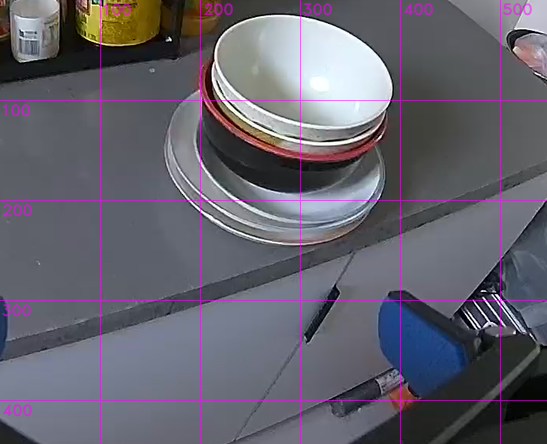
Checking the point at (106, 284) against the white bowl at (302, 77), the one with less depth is the point at (106, 284).
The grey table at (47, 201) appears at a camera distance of 0.49 m.
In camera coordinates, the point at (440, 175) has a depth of 0.65 m.
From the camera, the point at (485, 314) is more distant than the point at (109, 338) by 0.78 m.
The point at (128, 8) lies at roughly 0.58 m from the camera.
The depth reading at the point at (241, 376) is 0.74 m.
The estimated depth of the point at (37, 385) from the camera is 0.49 m.
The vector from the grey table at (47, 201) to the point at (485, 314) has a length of 1.06 m.
